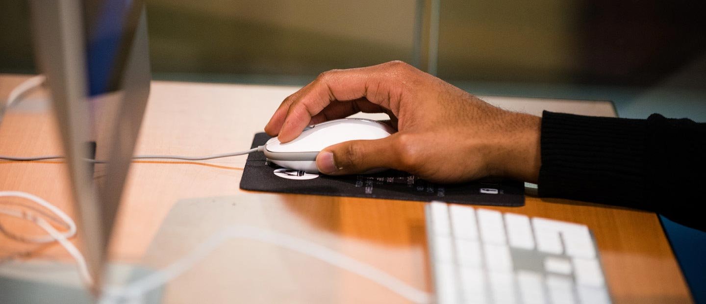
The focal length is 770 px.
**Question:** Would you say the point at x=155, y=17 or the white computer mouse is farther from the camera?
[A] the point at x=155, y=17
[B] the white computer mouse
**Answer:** A

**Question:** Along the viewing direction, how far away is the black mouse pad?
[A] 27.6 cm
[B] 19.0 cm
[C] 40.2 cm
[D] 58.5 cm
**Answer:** D

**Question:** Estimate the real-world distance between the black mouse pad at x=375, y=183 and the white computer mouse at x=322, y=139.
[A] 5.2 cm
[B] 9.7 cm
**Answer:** A

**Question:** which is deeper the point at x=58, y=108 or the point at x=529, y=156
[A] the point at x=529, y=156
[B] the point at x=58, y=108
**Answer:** A

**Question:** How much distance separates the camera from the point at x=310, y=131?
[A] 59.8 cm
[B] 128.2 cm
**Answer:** A

